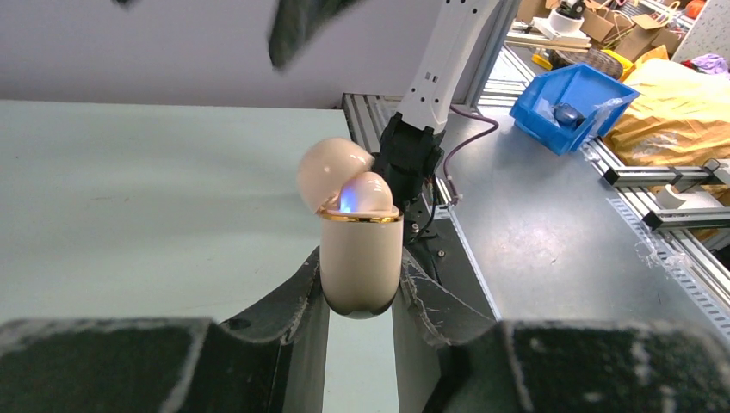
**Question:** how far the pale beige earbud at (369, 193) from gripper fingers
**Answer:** roughly 5.6cm

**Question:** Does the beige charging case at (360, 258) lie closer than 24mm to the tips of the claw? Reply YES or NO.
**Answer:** NO

